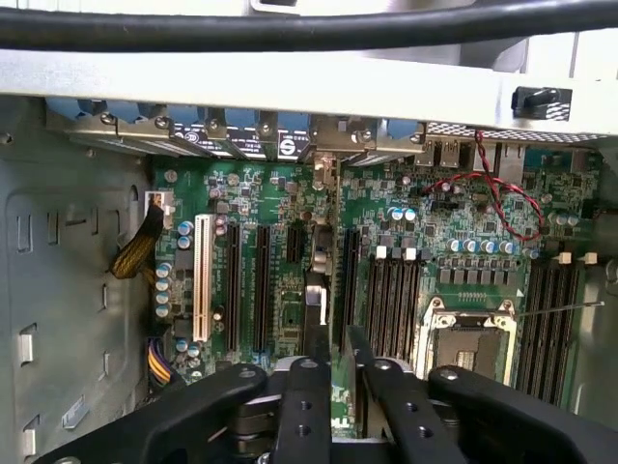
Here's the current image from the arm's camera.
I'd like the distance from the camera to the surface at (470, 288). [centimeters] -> From where the picture was taken, the surface at (470, 288) is about 28.2 cm away.
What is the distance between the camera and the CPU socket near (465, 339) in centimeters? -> The depth of the CPU socket near (465, 339) is 28.5 cm.
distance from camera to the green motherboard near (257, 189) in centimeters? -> The green motherboard near (257, 189) has a depth from the camera of 26.3 cm.
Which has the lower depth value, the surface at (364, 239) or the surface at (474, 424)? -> Between the surface at (364, 239) and the surface at (474, 424), the one that comes first in depth is the surface at (474, 424).
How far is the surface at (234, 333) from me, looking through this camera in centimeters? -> Seen from the camera, the surface at (234, 333) lies at a depth of 26.8 cm.
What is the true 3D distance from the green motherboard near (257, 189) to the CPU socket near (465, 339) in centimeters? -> A string stretched from the green motherboard near (257, 189) to the CPU socket near (465, 339) would measure 19.1 cm.
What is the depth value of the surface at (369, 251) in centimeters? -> The z-distance from the camera to the surface at (369, 251) is 27.3 cm.
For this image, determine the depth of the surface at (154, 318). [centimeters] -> Along the camera's viewing axis, the surface at (154, 318) is 26.5 cm out.
